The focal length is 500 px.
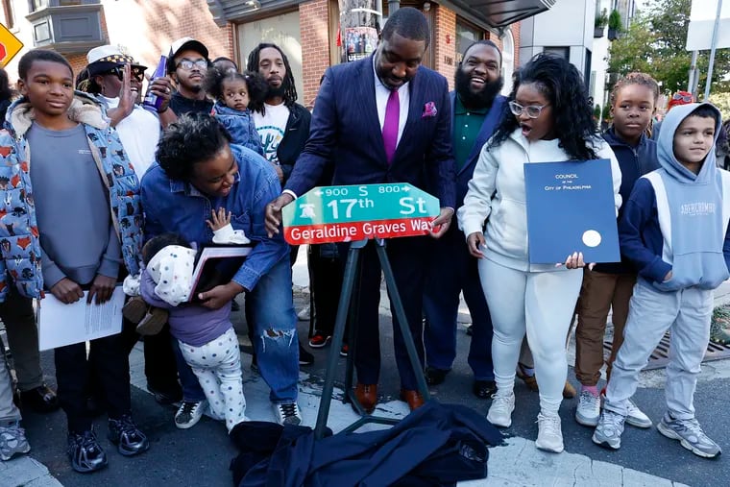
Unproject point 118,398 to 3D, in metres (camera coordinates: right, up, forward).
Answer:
(-1.26, -0.79, 2.58)

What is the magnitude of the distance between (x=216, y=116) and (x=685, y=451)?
3.20 meters

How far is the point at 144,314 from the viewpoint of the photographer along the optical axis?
2.36 meters

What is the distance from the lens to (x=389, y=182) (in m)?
2.59

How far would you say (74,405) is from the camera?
246 centimetres

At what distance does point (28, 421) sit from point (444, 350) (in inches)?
98.2

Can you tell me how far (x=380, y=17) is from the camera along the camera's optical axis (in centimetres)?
416

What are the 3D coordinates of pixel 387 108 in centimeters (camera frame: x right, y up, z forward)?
(11, 68, 252)

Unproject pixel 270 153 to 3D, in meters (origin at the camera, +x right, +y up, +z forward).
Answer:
(-0.65, 0.62, 3.44)

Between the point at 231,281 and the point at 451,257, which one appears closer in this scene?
the point at 231,281

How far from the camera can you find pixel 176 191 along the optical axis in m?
2.43

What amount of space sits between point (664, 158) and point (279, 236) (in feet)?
6.39

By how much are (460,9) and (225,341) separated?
345 inches

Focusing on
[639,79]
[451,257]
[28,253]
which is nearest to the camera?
[28,253]

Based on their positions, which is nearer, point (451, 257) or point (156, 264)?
point (156, 264)

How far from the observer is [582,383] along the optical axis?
9.36 feet

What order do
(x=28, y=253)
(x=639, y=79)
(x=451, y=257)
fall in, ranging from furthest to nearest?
(x=451, y=257), (x=639, y=79), (x=28, y=253)

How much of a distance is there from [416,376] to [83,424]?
166 centimetres

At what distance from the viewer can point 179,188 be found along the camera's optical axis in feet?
7.93

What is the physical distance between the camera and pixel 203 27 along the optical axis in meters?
10.1

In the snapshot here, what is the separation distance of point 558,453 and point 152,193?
2407 mm

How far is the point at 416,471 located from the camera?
87.6 inches
